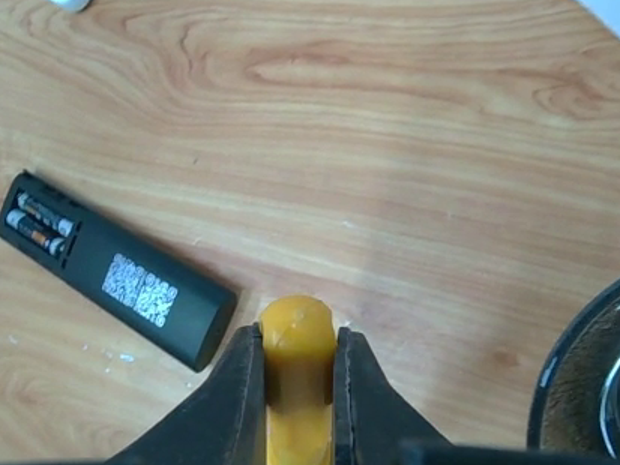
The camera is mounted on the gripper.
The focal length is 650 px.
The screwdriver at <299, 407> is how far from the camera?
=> Approximately 13.3 centimeters
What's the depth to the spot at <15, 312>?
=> Approximately 34.2 centimeters
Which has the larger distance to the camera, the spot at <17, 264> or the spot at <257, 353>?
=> The spot at <17, 264>
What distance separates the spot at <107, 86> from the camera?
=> Approximately 33.4 centimeters
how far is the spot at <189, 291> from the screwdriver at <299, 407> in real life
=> Approximately 15.3 centimeters
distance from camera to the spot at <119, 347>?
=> Approximately 30.9 centimeters
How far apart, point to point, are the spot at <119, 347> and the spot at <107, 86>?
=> Approximately 13.4 centimeters
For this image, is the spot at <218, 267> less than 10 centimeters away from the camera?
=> No
